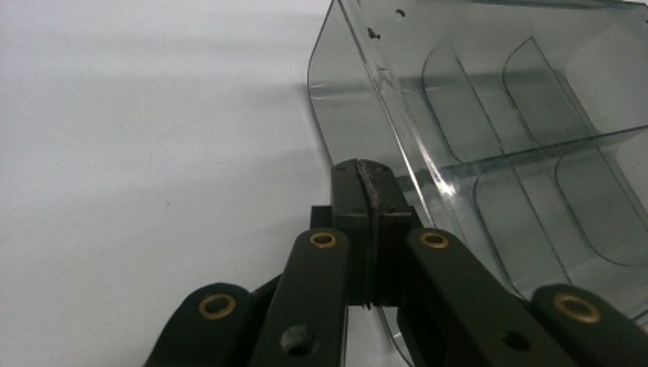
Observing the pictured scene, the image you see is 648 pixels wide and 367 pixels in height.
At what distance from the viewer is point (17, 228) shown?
0.436 feet

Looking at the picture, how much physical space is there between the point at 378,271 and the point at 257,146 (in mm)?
116

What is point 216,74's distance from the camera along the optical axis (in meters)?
0.19

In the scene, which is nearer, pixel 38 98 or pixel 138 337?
pixel 138 337

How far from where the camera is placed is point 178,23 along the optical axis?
0.19 m

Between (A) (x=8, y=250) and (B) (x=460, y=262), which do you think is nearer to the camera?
(B) (x=460, y=262)

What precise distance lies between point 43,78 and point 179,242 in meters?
0.10

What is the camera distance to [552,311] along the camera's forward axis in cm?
5.5

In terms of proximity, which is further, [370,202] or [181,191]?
[181,191]

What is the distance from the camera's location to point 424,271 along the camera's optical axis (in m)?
0.07

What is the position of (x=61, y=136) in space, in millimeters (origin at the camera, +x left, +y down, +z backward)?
(120, -21, -150)

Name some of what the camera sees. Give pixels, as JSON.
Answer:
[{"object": "box", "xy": [495, 153]}]

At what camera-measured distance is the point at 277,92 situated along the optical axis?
19.7 cm

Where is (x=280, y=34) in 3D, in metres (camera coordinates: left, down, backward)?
(0.028, -0.097, -0.214)

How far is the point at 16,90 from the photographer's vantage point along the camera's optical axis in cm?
15.1

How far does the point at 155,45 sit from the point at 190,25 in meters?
0.03

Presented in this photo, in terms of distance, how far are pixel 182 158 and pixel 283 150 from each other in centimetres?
5.2

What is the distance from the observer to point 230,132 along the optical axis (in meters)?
0.18
